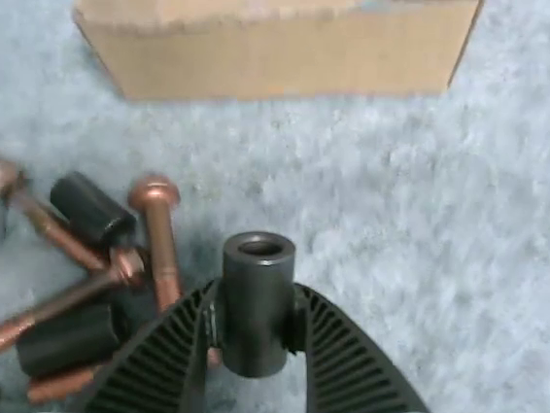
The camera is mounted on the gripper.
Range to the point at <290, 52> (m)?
About 0.18 m.
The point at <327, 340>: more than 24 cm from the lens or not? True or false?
False.
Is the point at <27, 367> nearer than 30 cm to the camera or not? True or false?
True.
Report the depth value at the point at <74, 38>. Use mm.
About 245 mm.
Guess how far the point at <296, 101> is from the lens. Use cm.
About 21 cm.
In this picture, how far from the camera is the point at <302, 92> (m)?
About 0.20 m.
